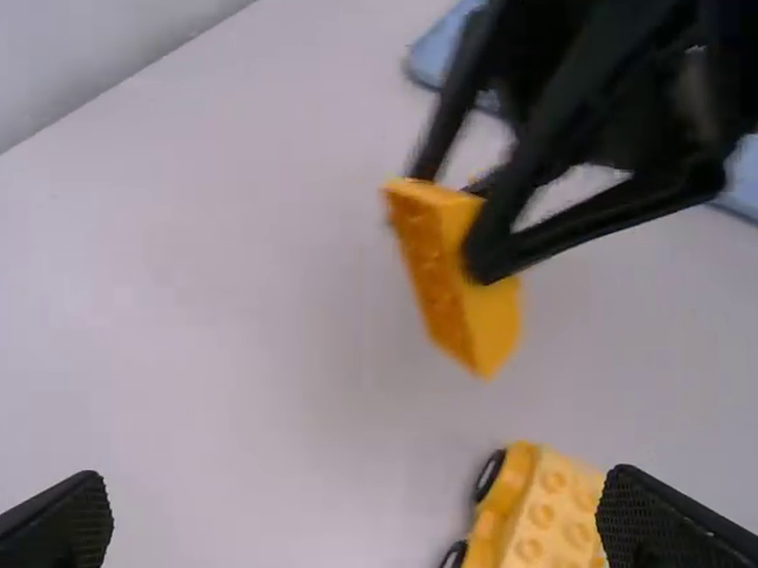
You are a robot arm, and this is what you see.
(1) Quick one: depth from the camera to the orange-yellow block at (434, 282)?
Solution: 145 millimetres
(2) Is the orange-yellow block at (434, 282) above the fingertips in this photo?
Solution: yes
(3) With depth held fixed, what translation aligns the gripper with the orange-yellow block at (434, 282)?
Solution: right: 22 millimetres, up: 16 millimetres
